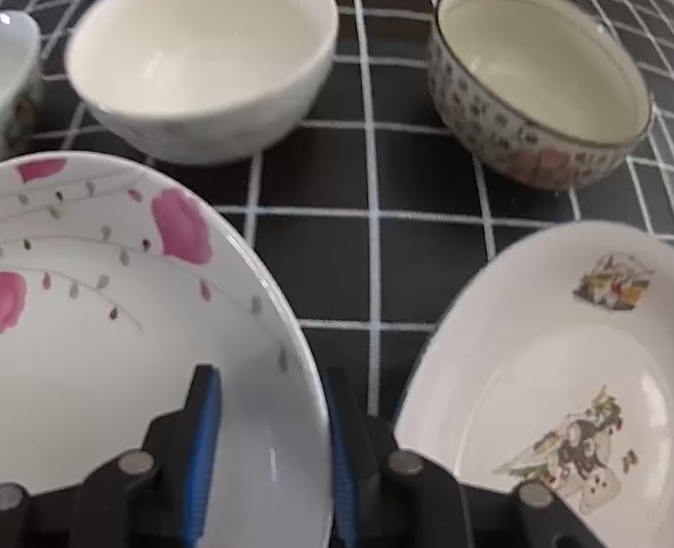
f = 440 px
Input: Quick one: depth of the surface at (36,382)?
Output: 11.3cm.
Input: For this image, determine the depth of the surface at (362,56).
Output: 20.2cm, roughly.
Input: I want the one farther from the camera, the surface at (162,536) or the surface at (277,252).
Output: The surface at (277,252) is farther.
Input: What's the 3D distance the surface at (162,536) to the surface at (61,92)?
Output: I'd say 22.5cm.
